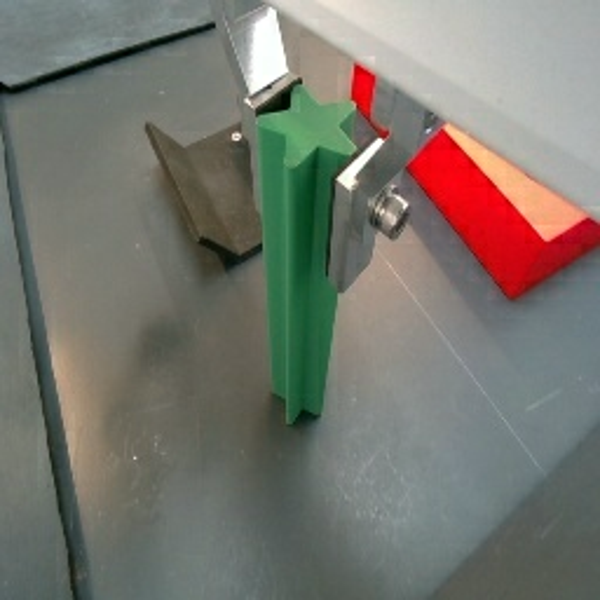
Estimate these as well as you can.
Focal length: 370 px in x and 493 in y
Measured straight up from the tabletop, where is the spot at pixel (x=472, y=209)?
2.4 centimeters
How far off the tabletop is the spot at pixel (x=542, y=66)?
19.2 centimeters
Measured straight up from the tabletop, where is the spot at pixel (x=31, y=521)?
1.9 centimeters
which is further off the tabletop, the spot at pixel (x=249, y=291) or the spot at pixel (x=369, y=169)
the spot at pixel (x=369, y=169)
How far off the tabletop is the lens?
22.2 centimeters
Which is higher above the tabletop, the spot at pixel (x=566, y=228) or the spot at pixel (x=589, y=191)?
the spot at pixel (x=589, y=191)
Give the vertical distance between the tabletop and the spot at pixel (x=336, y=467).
0.0 centimeters
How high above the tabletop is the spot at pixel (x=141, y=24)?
1.7 centimeters
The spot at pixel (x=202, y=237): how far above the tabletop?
3.5 centimeters
